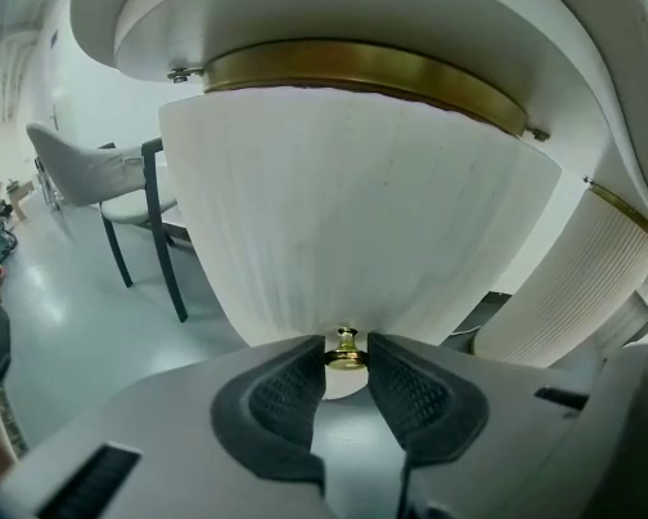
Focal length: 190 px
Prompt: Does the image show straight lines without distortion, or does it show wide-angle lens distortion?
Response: The image shows strong wide-angle distortion, with surfaces appearing noticeably curved.

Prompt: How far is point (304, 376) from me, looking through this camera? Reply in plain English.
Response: Along the camera's viewing axis, point (304, 376) is 3.7 inches out.

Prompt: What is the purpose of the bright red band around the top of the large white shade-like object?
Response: The band around the top of the large white object is gold-coloured, not bright red.

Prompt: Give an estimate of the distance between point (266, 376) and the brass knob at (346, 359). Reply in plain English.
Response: The distance from point (266, 376) to the brass knob at (346, 359) is 2.1 inches.

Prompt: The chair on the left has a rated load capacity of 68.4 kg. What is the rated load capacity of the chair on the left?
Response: 68.4 kg

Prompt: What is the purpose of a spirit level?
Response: A spirit level is used to check whether a surface is horizontal or vertical.

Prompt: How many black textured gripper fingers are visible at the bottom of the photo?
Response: Two fingers

